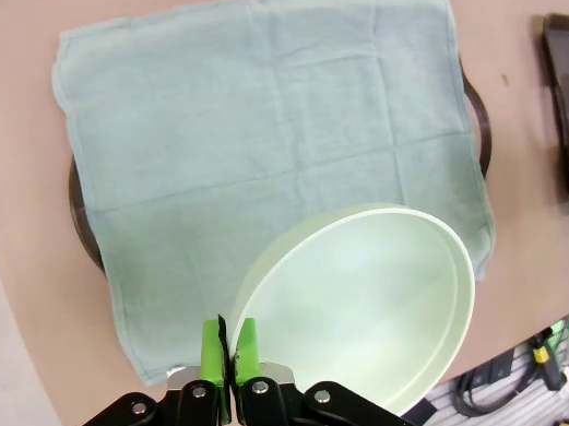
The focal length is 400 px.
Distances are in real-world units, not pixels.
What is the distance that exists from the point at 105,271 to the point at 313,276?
0.232m

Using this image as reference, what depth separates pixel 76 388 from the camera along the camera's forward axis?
35.1 centimetres

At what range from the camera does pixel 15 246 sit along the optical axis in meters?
0.325

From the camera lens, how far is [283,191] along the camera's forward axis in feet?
1.210

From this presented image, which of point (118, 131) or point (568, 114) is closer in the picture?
point (118, 131)

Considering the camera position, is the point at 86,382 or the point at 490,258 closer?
the point at 86,382

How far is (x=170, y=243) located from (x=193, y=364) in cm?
12.1

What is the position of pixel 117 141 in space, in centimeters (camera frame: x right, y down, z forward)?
(-14.8, -6.5, 32.9)

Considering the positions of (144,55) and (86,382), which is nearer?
(144,55)

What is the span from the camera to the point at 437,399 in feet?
2.052

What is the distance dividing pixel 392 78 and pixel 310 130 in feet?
0.347

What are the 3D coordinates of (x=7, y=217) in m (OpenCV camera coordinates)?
(-0.270, 0.003, 0.321)

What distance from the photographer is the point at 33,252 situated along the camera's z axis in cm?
33.0

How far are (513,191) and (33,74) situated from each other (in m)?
0.556

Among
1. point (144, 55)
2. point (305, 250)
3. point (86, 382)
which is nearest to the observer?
point (305, 250)

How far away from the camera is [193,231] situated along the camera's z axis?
354mm

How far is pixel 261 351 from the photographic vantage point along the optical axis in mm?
164

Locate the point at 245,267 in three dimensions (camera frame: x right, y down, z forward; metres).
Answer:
(-0.037, 0.051, 0.368)

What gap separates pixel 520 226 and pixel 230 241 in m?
0.365

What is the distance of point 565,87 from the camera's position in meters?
0.448

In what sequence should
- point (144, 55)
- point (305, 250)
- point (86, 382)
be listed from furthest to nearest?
point (86, 382), point (144, 55), point (305, 250)

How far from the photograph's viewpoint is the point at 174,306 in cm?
35.4

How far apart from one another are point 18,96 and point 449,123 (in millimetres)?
443
